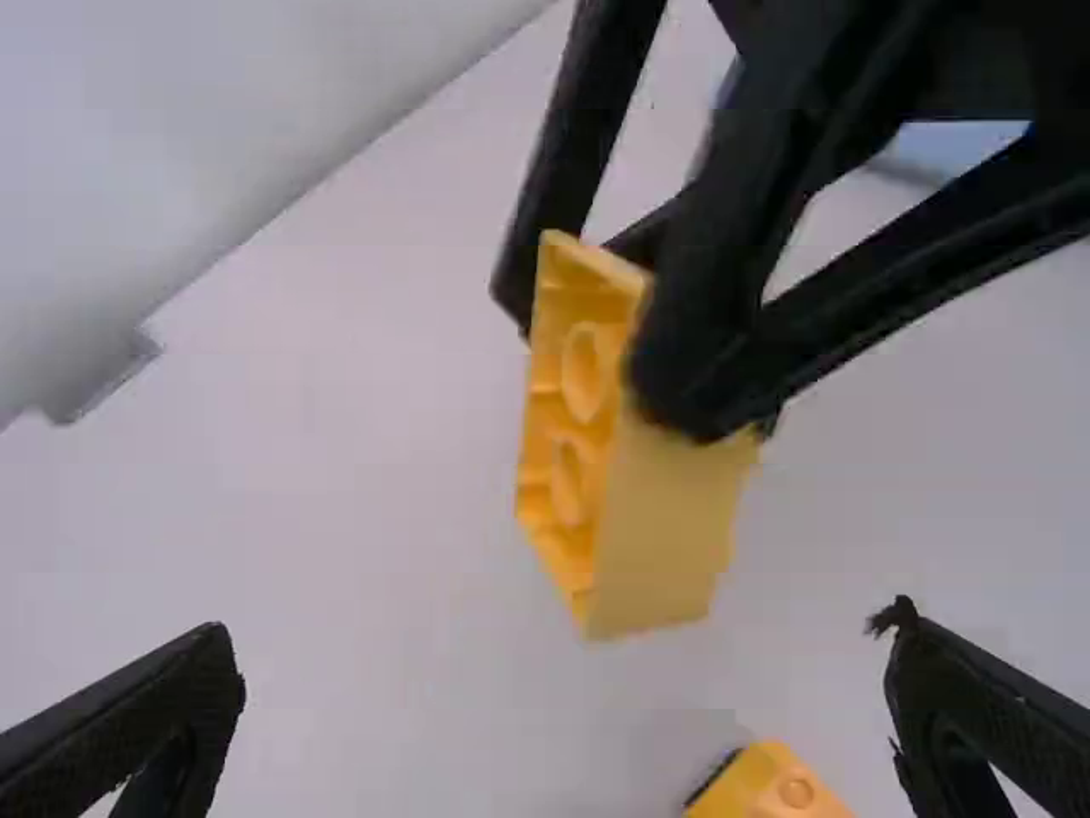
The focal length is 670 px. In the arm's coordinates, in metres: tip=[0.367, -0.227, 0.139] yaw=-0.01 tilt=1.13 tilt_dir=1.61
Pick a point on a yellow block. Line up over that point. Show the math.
Yellow block: at (658, 530)
Where the gripper would land: (562, 656)
Error right in the picture: about 0.014 m
Error up in the picture: about 0.008 m
Picture right, in the arm's axes = (cos(yaw), sin(yaw)) = (cos(-0.01), sin(-0.01)) = (1.000, -0.010)
Picture up, in the arm's axes = (-sin(yaw), cos(yaw)) = (0.010, 1.000)
Move = error right * picture right + error up * picture up = 0.014 * (1.000, -0.010) + 0.008 * (0.010, 1.000) = (0.014, 0.008) m
Target = tip + move = (0.367, -0.227) + (0.014, 0.008) = (0.381, -0.219) m
Distance to move = sqrt(0.014^2 + 0.008^2) = 0.016 m
Already lined up (within 0.02 m)? 0.016 < 0.02, so yes
